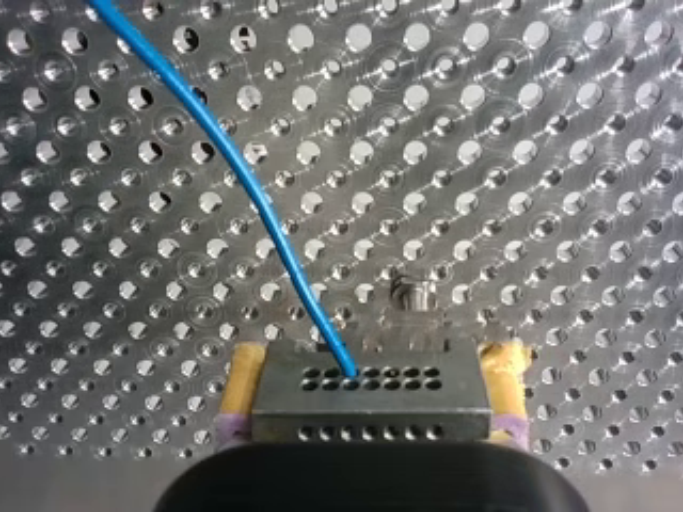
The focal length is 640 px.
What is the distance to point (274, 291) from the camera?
297mm

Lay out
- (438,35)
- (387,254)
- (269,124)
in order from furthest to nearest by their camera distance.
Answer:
(387,254), (269,124), (438,35)

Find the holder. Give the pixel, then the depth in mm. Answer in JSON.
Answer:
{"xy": [413, 295], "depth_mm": 279}

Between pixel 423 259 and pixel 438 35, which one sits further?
pixel 423 259

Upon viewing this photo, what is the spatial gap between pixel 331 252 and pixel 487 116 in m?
0.088

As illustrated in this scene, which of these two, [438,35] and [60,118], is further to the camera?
[60,118]

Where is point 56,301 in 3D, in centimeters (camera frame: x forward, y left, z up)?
(30.6, 13.3, -2.2)

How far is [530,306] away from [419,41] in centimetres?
12.5

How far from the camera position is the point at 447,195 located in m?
0.268

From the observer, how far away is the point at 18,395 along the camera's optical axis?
0.332 m

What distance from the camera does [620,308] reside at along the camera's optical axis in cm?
28.4

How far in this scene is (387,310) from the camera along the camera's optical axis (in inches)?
11.26

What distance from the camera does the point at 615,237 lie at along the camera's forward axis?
0.270 m

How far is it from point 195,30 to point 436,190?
11.3cm

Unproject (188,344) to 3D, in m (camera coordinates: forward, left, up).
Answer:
(0.312, 0.073, -0.043)

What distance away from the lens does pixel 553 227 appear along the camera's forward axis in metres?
0.270

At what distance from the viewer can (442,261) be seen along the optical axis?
0.281 meters

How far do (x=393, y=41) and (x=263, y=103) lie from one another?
0.056 meters

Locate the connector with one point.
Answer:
(370, 389)
